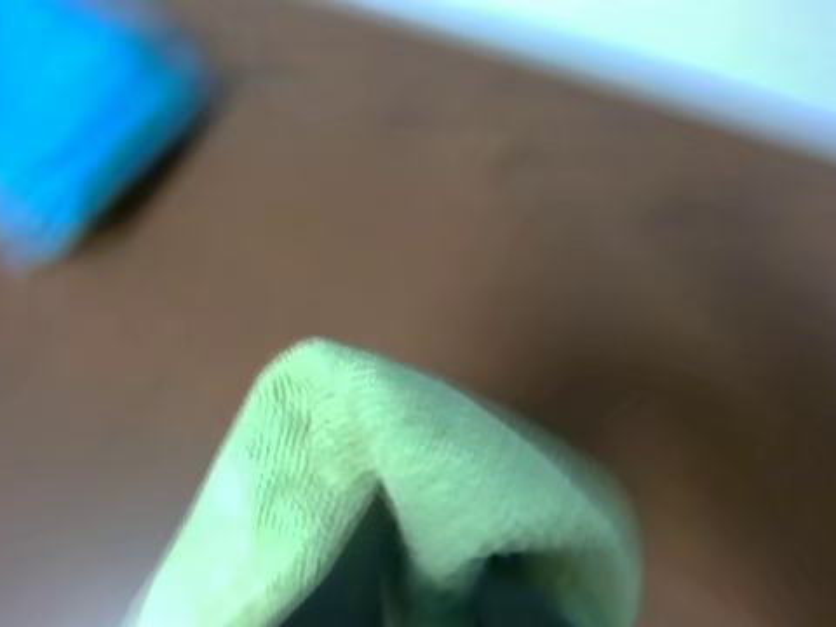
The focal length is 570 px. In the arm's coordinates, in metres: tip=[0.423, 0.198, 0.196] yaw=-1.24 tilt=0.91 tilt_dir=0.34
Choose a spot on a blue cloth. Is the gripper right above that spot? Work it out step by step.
Blue cloth: at (39, 96)
Where the gripper would land: (431, 576)
Error right in the picture: about -0.228 m
Error up in the picture: about 0.244 m
Picture right, in the arm's axes = (cos(yaw), sin(yaw)) = (cos(-1.24), sin(-1.24)) = (0.325, -0.946)
Picture up, in the arm's axes = (-sin(yaw), cos(yaw)) = (0.946, 0.325)
Move = error right * picture right + error up * picture up = -0.228 * (0.325, -0.946) + 0.244 * (0.946, 0.325) = (0.157, 0.295) m
Goal = tip + move = (0.423, 0.198) + (0.157, 0.295) = (0.580, 0.493) m
Length of the move = sqrt(0.157^2 + 0.295^2) = 0.334 m
Lined up (within 0.02 m)? 0.334 >= 0.02, so no
